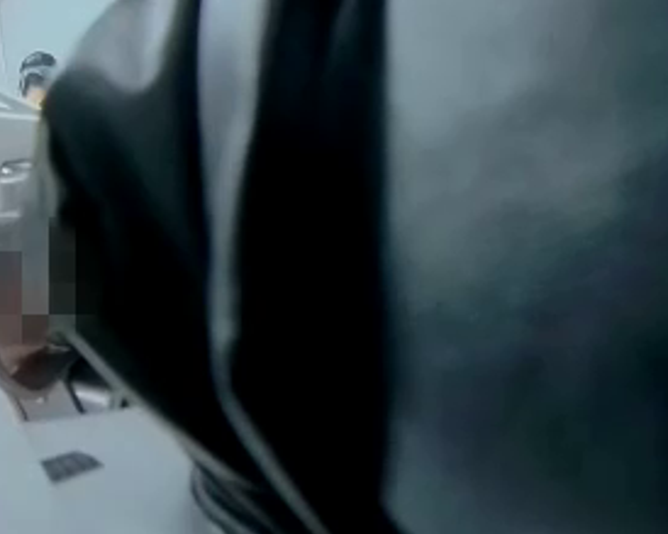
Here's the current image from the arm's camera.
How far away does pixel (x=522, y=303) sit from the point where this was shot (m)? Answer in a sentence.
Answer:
Pixel (x=522, y=303) sits about 0.066 meters away.
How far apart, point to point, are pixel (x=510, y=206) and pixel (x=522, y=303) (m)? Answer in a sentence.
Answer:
I get 0.020 meters.
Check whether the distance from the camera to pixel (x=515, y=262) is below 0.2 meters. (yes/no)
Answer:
yes
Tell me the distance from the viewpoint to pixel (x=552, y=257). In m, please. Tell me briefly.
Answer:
0.060 meters, roughly.
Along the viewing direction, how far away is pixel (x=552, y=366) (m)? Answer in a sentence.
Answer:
Pixel (x=552, y=366) sits about 0.065 meters away.
